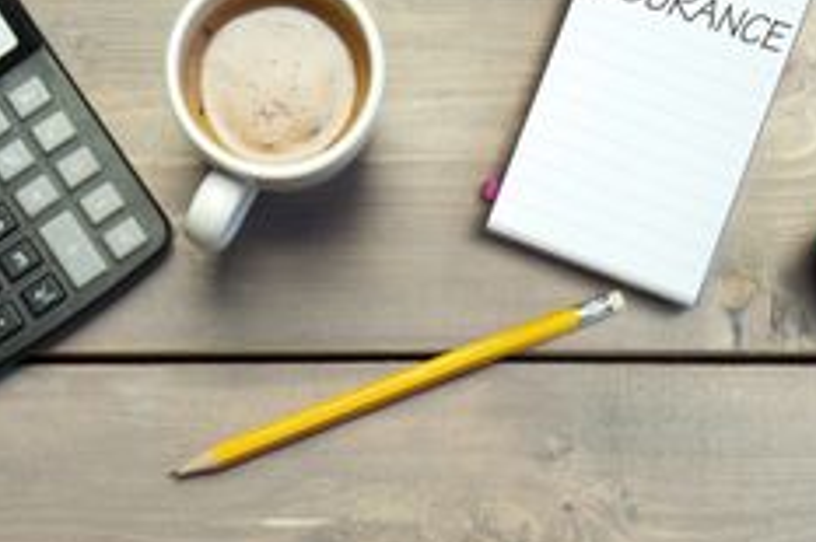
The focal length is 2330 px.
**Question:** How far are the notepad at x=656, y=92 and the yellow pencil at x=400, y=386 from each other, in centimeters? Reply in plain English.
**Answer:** Measured point to point, the notepad at x=656, y=92 and the yellow pencil at x=400, y=386 are 15.1 cm apart.

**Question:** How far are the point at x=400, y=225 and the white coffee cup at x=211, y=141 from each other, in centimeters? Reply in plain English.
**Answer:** Measured point to point, the point at x=400, y=225 and the white coffee cup at x=211, y=141 are 9.4 cm apart.

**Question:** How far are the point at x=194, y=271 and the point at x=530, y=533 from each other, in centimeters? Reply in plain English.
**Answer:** Measured point to point, the point at x=194, y=271 and the point at x=530, y=533 are 16.6 cm apart.

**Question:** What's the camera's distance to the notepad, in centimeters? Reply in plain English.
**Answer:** The camera is separated from the notepad by 90.4 cm.

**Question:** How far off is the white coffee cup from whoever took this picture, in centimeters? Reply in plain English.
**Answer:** By my estimate, the white coffee cup is 84.5 cm from the camera.

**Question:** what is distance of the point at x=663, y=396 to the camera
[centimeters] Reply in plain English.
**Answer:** The image puts the point at x=663, y=396 at a depth of 91.1 cm.

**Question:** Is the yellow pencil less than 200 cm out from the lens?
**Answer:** Yep

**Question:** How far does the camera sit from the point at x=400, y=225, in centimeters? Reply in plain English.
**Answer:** From the lens, the point at x=400, y=225 is about 90.7 cm away.

